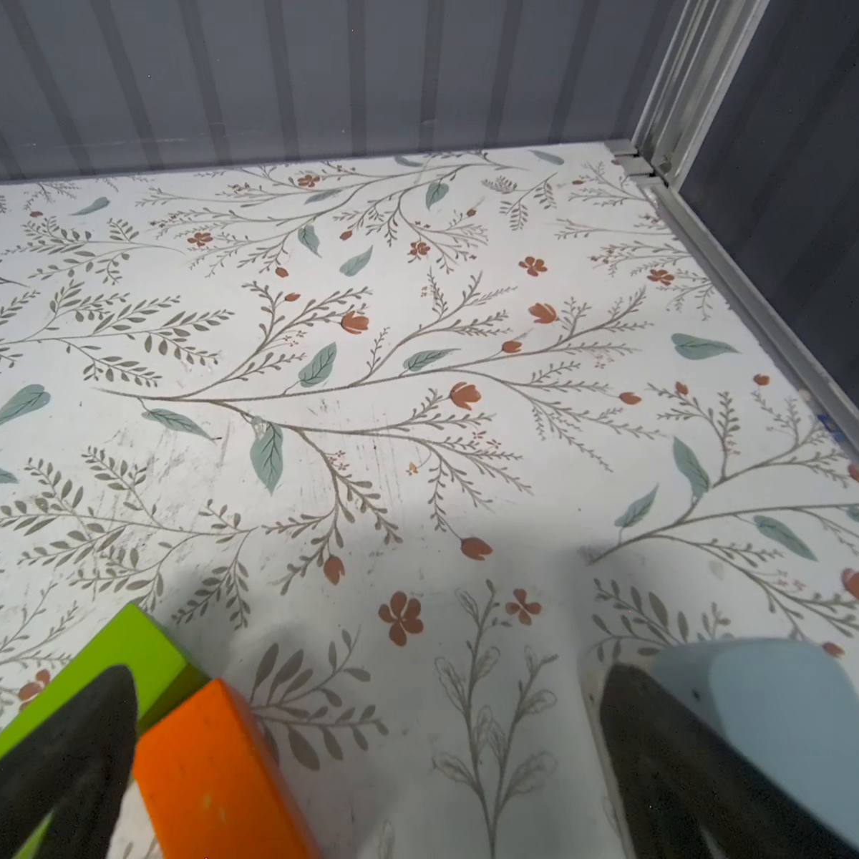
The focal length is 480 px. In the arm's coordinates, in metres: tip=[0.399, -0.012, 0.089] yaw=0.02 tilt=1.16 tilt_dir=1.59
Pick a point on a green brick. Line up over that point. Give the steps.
Green brick: at (133, 646)
Spot straight below the gripper: (377, 756)
Gap right in the image: about -0.075 m
Gap up in the image: about 0.022 m
Image right, in the arm's axes = (cos(yaw), sin(yaw)) = (cos(0.02), sin(0.02)) = (1.000, 0.020)
Image up, in the arm's axes = (-sin(yaw), cos(yaw)) = (-0.020, 1.000)
Move = gap right * image right + gap up * image up = -0.075 * (1.000, 0.020) + 0.022 * (-0.020, 1.000) = (-0.075, 0.020) m
Goal = tip + move = (0.399, -0.012) + (-0.075, 0.020) = (0.324, 0.008) m
Distance to move = sqrt((-0.075)^2 + 0.020^2) = 0.078 m
Lined up before the move (within 0.02 m)? 0.078 >= 0.02, so no
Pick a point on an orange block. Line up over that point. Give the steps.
Orange block: at (219, 800)
Spot straight below the gripper: (377, 756)
Gap right in the image: about -0.040 m
Gap up in the image: about -0.013 m
Image right, in the arm's axes = (cos(yaw), sin(yaw)) = (cos(0.02), sin(0.02)) = (1.000, 0.020)
Image up, in the arm's axes = (-sin(yaw), cos(yaw)) = (-0.020, 1.000)
Move = gap right * image right + gap up * image up = -0.040 * (1.000, 0.020) + (-0.013) * (-0.020, 1.000) = (-0.040, -0.014) m
Goal = tip + move = (0.399, -0.012) + (-0.040, -0.014) = (0.359, -0.026) m
Distance to move = sqrt((-0.040)^2 + (-0.014)^2) = 0.042 m
Lined up before the move (within 0.02 m)? 0.042 >= 0.02, so no
